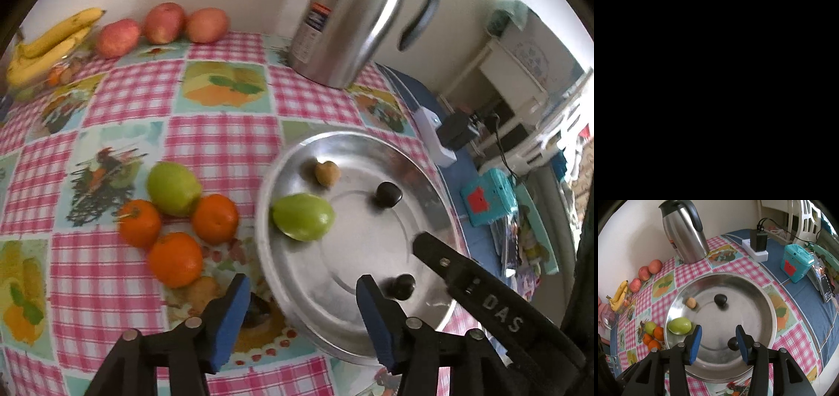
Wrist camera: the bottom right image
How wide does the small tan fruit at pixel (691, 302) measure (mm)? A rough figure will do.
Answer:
26
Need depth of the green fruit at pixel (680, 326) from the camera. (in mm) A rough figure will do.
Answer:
176
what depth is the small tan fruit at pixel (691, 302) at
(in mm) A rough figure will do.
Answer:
213
